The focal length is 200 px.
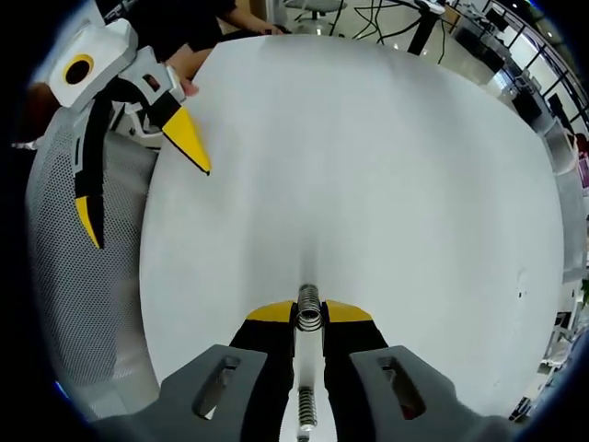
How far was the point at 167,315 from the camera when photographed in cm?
15.5

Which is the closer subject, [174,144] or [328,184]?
[174,144]

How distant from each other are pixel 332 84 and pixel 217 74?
182mm

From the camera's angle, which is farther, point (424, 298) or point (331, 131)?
point (331, 131)

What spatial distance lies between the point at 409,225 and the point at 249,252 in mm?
158

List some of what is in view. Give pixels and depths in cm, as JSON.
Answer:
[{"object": "spring", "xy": [310, 308], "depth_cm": 10.6}]

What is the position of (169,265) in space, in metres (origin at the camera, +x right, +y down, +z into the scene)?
(-0.138, 0.049, 0.166)

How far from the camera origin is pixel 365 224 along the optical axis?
17.7 centimetres

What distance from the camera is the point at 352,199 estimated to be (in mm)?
182

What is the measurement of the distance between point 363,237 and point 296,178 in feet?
0.276

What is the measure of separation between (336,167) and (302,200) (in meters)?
0.049

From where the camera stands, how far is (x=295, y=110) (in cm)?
20.5

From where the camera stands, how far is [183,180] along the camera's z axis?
0.609 feet

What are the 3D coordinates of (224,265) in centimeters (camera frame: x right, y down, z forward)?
(-7.2, 4.3, 16.8)

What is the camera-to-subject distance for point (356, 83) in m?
0.219

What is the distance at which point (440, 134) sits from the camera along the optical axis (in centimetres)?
20.6

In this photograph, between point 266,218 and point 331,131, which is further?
point 331,131

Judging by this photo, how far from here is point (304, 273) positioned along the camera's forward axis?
168 mm
